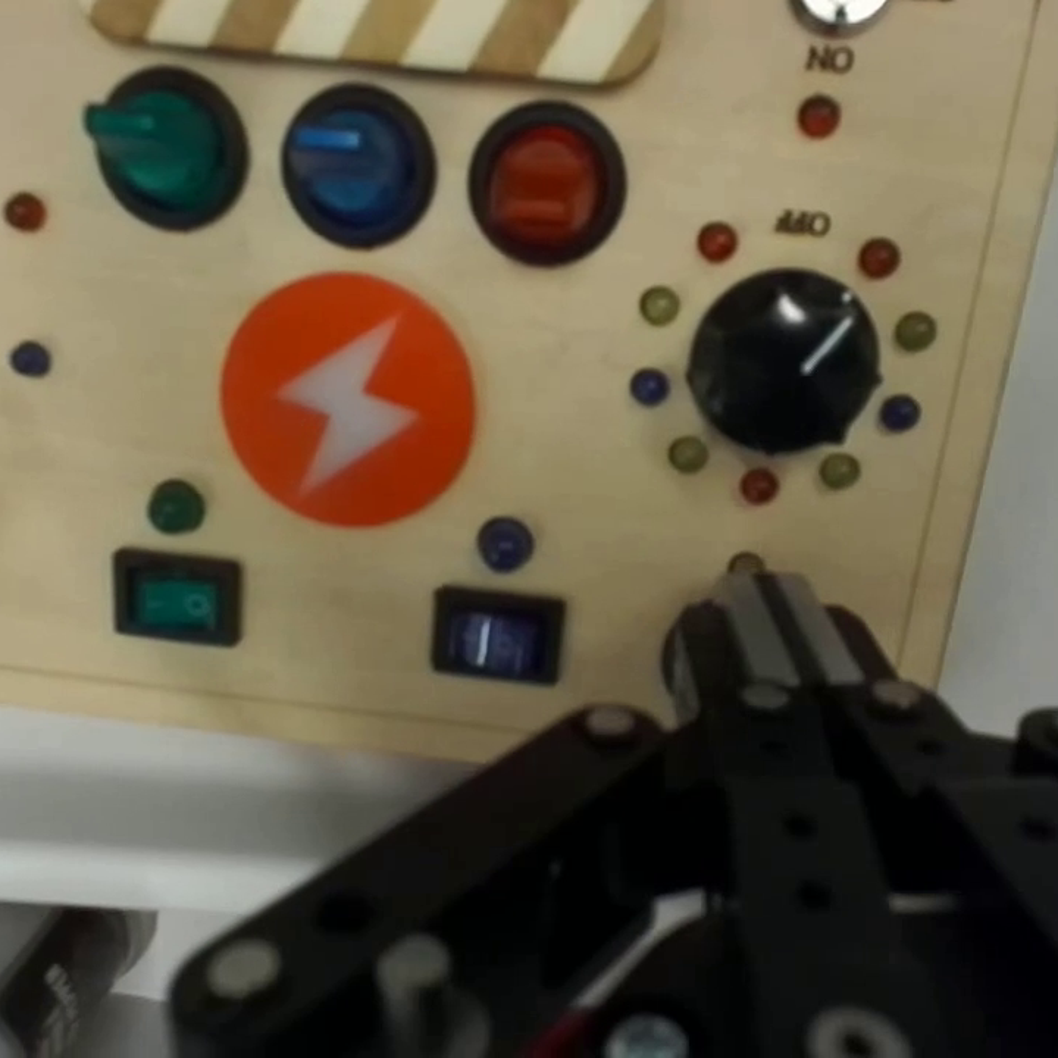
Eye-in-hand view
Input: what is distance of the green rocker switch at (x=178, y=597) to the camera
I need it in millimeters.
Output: 177 millimeters.
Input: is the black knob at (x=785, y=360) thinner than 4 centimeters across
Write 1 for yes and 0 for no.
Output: 1
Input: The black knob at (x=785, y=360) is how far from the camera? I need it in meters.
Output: 0.152 meters.
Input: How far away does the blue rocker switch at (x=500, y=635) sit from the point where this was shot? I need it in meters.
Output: 0.175 meters.
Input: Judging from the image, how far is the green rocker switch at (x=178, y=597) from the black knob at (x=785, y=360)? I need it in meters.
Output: 0.104 meters.
